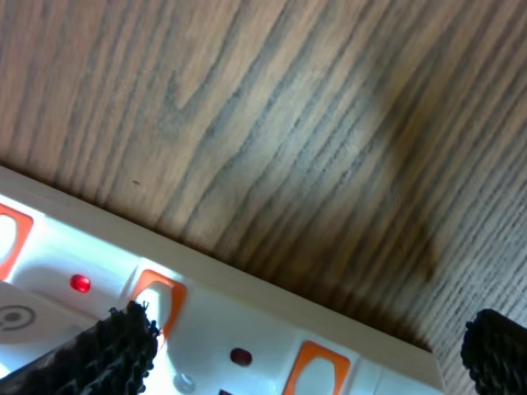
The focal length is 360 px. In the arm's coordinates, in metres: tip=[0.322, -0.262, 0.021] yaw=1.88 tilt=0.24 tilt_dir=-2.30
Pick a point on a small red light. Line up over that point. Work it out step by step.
Small red light: pixel (78, 280)
Spot straight below the gripper: (328, 280)
Error right in the picture ≈ -0.075 m
Error up in the picture ≈ 0.005 m
Picture right, in the arm's axes = (cos(yaw), sin(yaw)) = (cos(1.88), sin(1.88)) = (-0.304, 0.953)
Picture up, in the arm's axes = (-sin(yaw), cos(yaw)) = (-0.953, -0.304)
Move = error right · picture right + error up · picture up = -0.075 · (-0.304, 0.953) + 0.005 · (-0.953, -0.304) = (0.018, -0.073) m
New position = tip + move = (0.322, -0.262) + (0.018, -0.073) = (0.340, -0.335) m
Length of the move = √(0.018² + (-0.073)²) = 0.075 m
Lined up already (within 0.02 m)? 0.075 ≥ 0.02, so no
